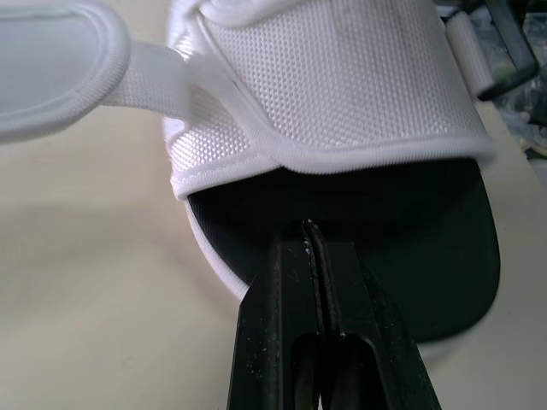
pixel (236, 142) depth from viewpoint - 9.3 cm.
foreground pick, pixel (313, 113) vs pixel (380, 306) - Pixel (380, 306).
lens-to-pixel (218, 26) distance - 9.7 cm.
lens-to-pixel (466, 250) distance - 9.9 cm.
pixel (425, 57)–pixel (236, 142) distance - 5.5 cm.
pixel (425, 57) observed depth - 8.9 cm.
pixel (446, 148) distance from lens - 8.5 cm.
